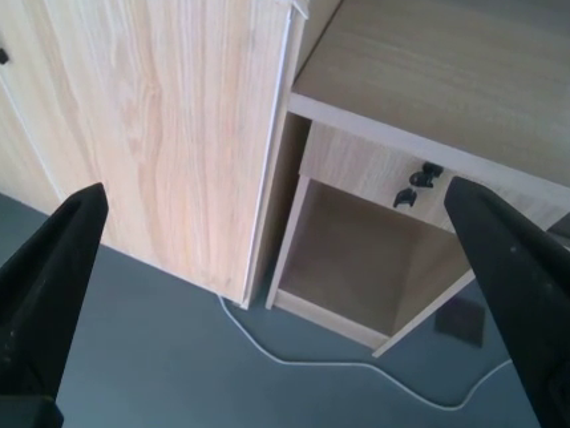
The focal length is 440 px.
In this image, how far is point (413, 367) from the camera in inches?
41.13

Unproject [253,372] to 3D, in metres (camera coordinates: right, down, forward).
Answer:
(-0.069, 0.360, 0.975)

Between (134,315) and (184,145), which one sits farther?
(134,315)

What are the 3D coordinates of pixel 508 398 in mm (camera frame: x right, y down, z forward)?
(506, 420, 1042)

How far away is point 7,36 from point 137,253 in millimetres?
517

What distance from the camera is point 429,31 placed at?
564mm

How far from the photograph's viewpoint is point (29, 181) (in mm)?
851

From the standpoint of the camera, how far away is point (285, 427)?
3.034 feet

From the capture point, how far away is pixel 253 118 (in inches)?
20.03

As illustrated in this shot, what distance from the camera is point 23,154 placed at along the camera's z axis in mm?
772

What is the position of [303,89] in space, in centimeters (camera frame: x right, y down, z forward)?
(2.1, -13.3, 47.6)

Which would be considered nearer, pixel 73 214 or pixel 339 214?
pixel 73 214

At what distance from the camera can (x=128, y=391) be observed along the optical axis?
90.7cm

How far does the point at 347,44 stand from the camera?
528mm

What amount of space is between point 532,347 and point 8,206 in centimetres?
128.0

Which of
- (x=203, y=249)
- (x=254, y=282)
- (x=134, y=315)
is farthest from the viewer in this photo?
(x=134, y=315)

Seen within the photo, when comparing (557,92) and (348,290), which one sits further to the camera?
(348,290)

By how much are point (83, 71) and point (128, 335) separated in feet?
2.125

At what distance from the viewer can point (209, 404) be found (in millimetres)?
923

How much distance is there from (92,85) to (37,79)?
0.098 meters

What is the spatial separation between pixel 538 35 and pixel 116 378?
0.967 meters

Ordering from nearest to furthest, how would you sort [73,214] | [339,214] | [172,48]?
[73,214] → [172,48] → [339,214]

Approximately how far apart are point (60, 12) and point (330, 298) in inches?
28.92
